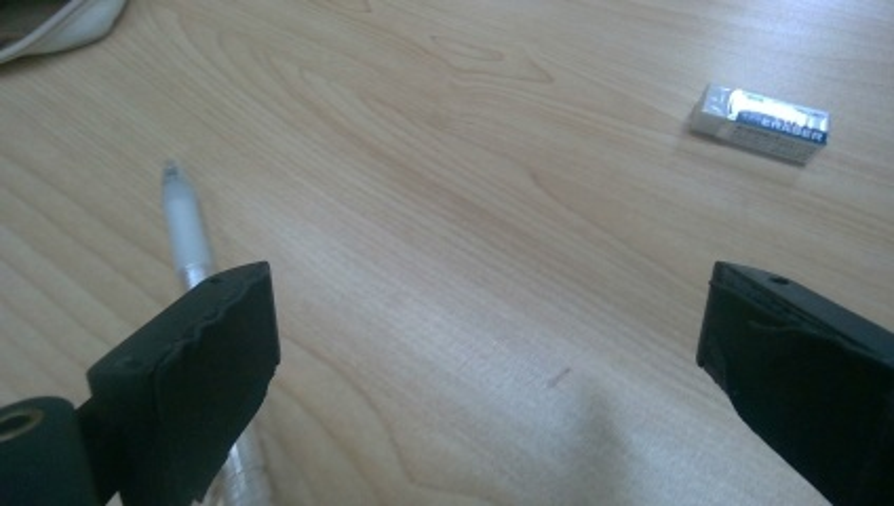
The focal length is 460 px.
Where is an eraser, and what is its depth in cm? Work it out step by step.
Location: (774, 127)
Opposite edges: (753, 151), (767, 98)
Apparent size = √((767 − 753)² + (151 − 98)²) = 55 px
Actual size ≈ 2.0 cm
Distance from the camera = focal length × actual size ÷ apparent size = 460 × 2.0 ÷ 55 = 16.7 cm
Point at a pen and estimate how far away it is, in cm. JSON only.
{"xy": [241, 485], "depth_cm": 12.0}
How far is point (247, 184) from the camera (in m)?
0.177
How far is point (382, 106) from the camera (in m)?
0.193
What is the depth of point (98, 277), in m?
0.160
